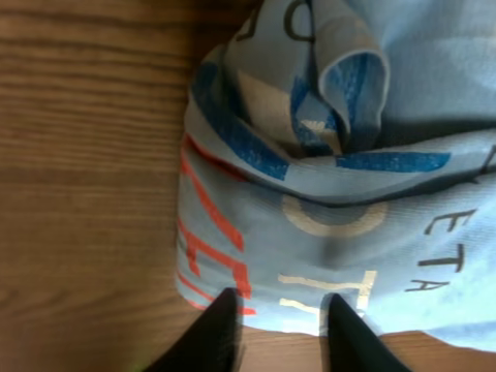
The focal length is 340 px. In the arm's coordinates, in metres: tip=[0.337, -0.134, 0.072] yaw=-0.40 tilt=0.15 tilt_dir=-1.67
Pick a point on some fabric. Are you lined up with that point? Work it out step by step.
Fabric: pixel (397, 179)
Going straight down, the gripper lands at: (279, 264)
Error right in the picture ≈ 0.032 m
Error up in the picture ≈ 0.033 m
Picture right, in the arm's axes = (cos(yaw), sin(yaw)) = (cos(-0.40), sin(-0.40)) = (0.921, -0.389)
Picture up, in the arm's axes = (-sin(yaw), cos(yaw)) = (0.389, 0.921)
Move = error right · picture right + error up · picture up = 0.032 · (0.921, -0.389) + 0.033 · (0.389, 0.921) = (0.042, 0.018) m
New position = tip + move = (0.337, -0.134) + (0.042, 0.018) = (0.379, -0.116) m
Distance to move = √(0.042² + 0.018²) = 0.046 m
Lined up (within 0.02 m)? 0.046 ≥ 0.02, so no
